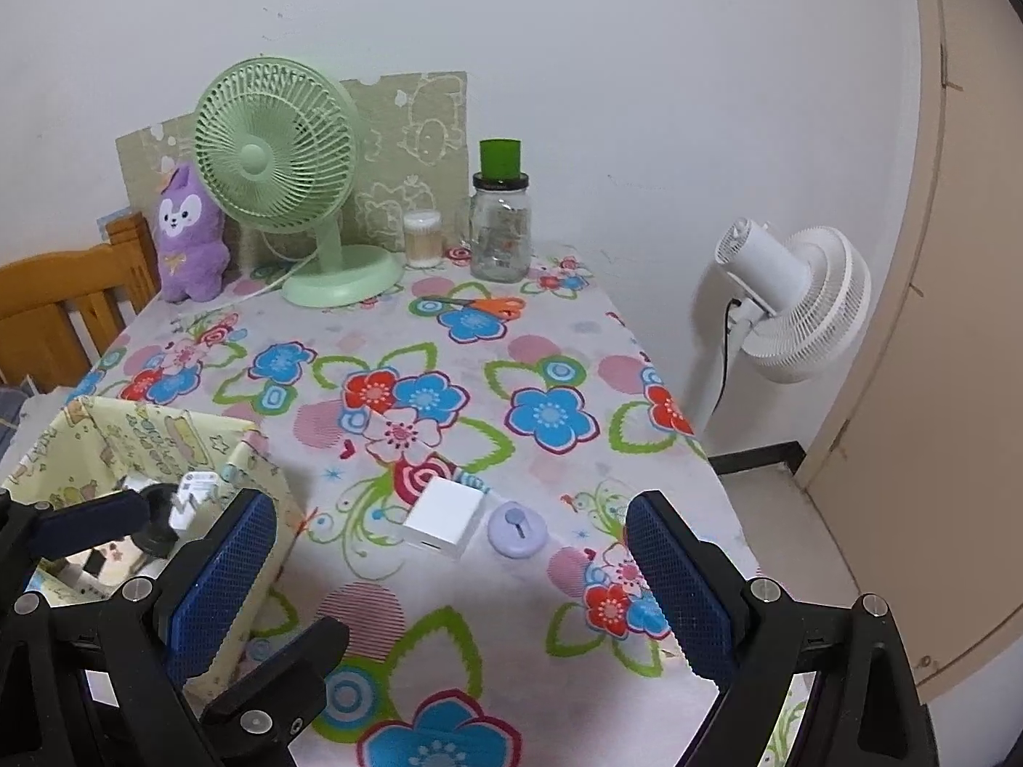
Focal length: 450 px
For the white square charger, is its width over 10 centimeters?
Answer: no
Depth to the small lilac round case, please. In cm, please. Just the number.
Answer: 28.2
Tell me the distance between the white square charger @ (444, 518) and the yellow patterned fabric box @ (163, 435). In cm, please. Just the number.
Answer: 20.5
